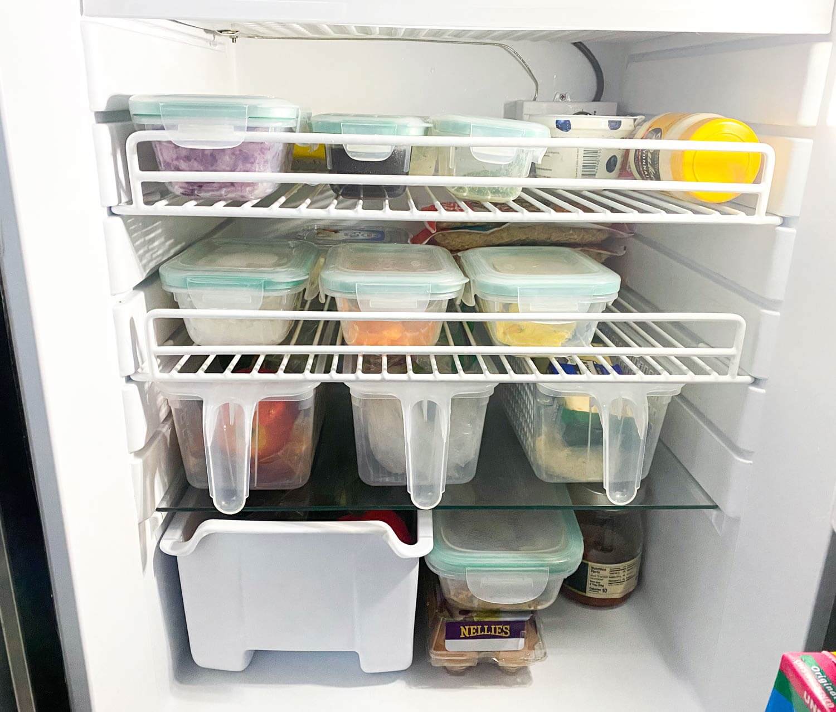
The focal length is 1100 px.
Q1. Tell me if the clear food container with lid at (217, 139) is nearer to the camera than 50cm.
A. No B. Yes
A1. A

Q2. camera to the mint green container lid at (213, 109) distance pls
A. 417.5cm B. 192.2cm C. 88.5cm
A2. C

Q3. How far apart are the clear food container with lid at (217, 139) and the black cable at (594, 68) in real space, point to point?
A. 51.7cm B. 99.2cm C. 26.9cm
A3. A

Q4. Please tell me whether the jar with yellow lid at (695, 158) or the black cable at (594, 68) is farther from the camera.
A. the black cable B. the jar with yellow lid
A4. A

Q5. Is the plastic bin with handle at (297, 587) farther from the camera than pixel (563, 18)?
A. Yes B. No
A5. A

